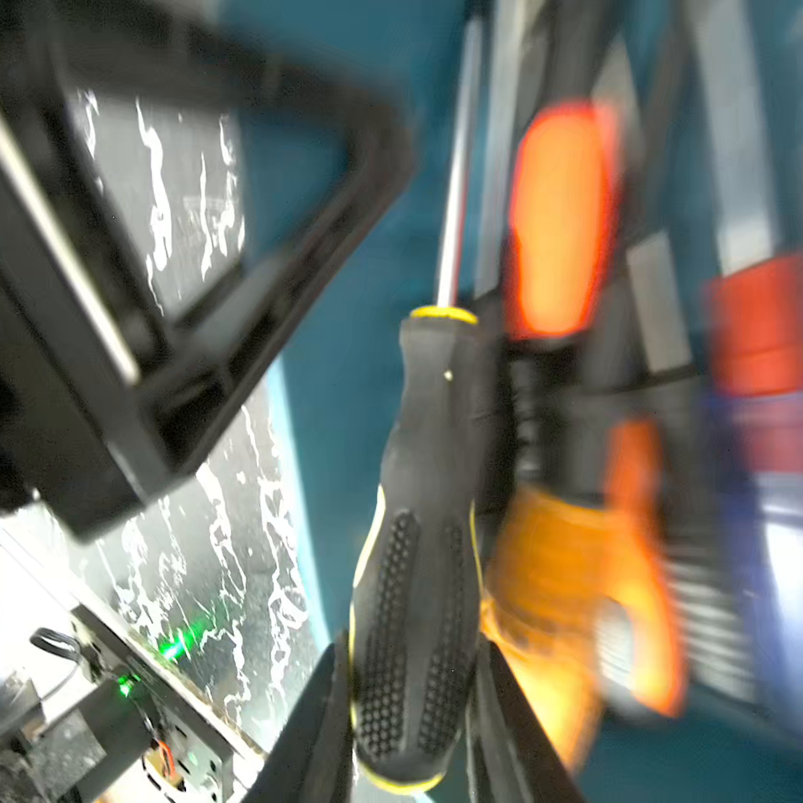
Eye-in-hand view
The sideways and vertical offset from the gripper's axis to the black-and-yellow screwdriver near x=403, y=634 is 0.3 cm to the left and 1.4 cm up.
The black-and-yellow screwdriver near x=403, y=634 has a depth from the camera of 8.5 cm.
